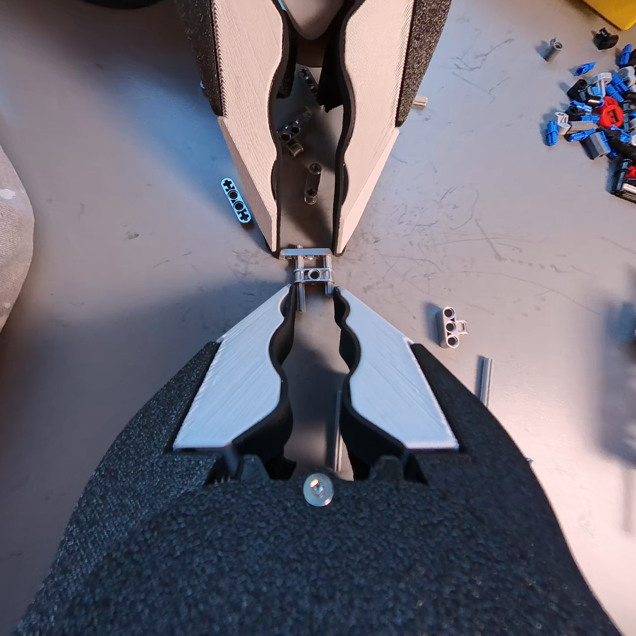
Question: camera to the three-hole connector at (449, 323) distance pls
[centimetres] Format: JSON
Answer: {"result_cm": 15.3}

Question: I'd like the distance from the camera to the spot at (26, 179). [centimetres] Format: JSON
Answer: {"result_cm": 15.5}

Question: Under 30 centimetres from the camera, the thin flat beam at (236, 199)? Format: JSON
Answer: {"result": true}

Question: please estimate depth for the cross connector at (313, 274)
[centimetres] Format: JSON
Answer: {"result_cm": 15.3}

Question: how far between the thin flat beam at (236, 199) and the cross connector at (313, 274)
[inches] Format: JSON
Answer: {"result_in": 2.5}

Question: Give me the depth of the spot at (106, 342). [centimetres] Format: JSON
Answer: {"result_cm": 14.2}

